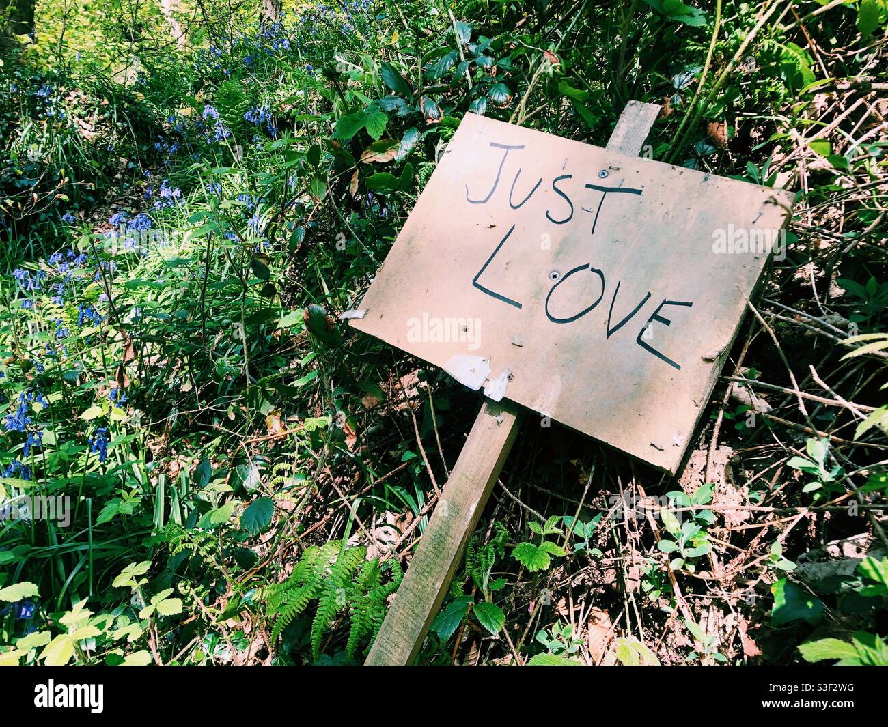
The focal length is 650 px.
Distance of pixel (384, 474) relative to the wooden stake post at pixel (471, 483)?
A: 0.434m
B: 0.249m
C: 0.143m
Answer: A
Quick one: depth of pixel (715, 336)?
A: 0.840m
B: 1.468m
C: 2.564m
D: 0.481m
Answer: A
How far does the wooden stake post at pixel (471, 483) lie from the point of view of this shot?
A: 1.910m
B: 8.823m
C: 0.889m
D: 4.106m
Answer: C
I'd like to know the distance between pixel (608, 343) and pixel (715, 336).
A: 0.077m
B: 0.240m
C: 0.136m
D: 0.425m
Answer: C
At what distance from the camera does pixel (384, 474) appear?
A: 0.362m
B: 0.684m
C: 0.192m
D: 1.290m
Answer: D
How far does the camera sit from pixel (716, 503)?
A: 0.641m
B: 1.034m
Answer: B
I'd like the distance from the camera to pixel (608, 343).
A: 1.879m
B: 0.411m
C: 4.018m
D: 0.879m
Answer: D
